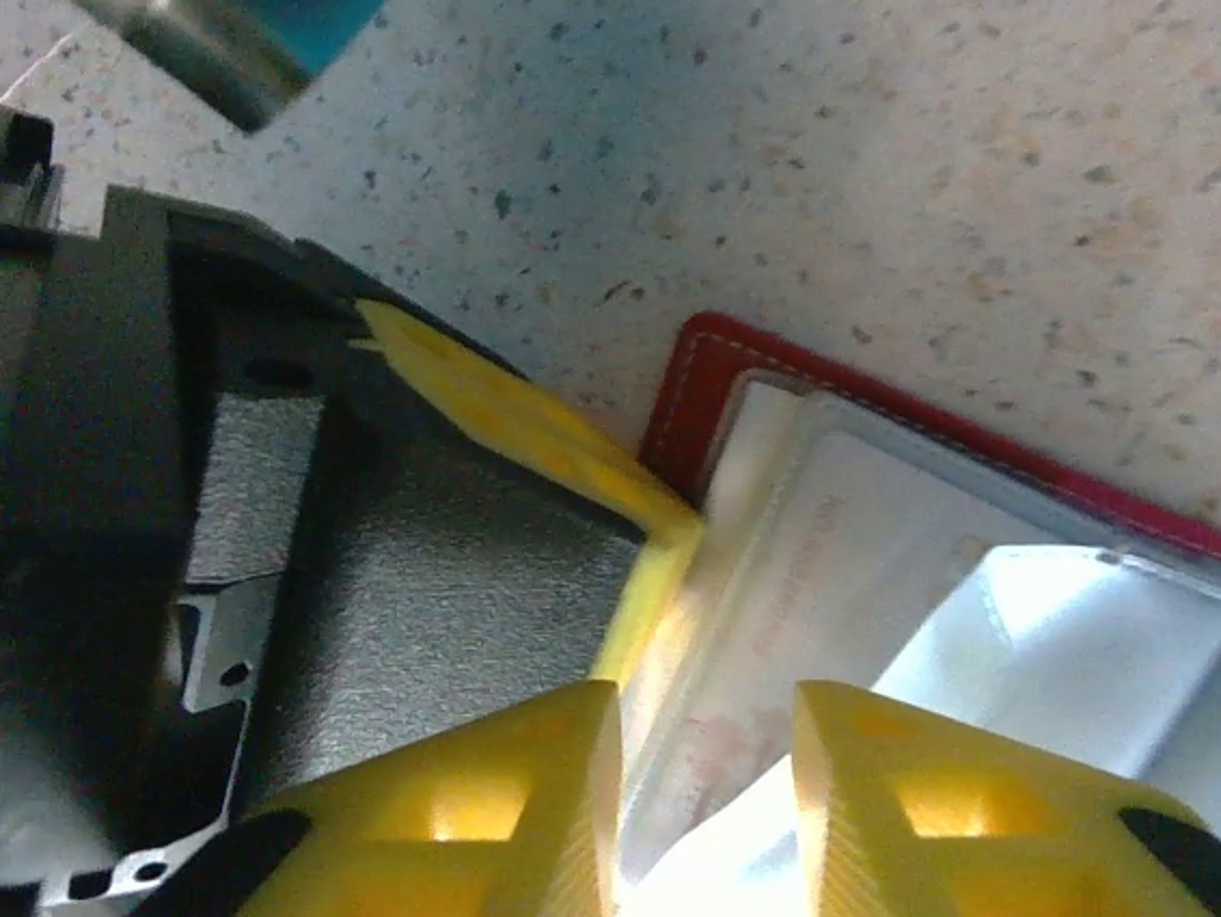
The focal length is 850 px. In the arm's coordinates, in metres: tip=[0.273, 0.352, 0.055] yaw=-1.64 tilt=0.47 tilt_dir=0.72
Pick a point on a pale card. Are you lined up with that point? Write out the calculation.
Pale card: at (810, 581)
Going straight down, the gripper lands at: (796, 591)
Gap right in the picture ≈ 0.002 m
Gap up in the picture ≈ 0.002 m
Picture right, in the arm's axes = (cos(yaw), sin(yaw)) = (cos(-1.64), sin(-1.64)) = (-0.069, -0.998)
Picture up, in the arm's axes = (-sin(yaw), cos(yaw)) = (0.998, -0.069)
Move = gap right · picture right + gap up · picture up = 0.002 · (-0.069, -0.998) + 0.002 · (0.998, -0.069) = (0.002, -0.002) m
New position = tip + move = (0.273, 0.352) + (0.002, -0.002) = (0.275, 0.350) m
Distance to move = √(0.002² + (-0.002)²) = 0.003 m
Lined up (within 0.02 m)? 0.003 < 0.02, so yes
